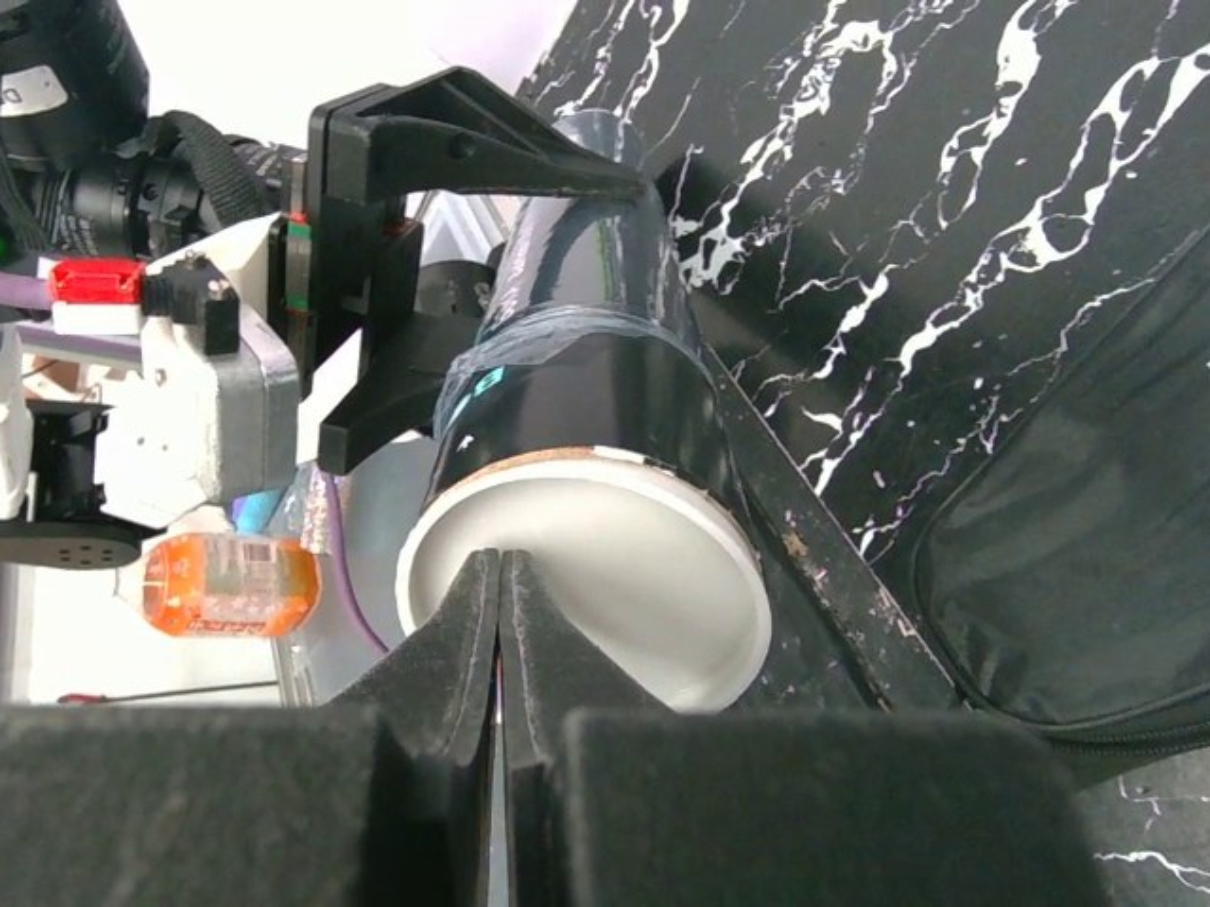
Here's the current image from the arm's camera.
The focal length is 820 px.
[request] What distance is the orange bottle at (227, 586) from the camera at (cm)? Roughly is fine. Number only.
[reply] 75
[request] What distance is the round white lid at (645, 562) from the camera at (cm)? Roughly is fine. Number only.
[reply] 14
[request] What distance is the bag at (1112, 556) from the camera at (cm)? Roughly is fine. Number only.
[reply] 26
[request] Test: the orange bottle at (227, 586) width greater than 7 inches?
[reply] No.
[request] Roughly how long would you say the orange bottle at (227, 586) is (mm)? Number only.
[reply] 156
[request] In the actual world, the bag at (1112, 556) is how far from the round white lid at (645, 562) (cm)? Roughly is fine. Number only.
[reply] 21
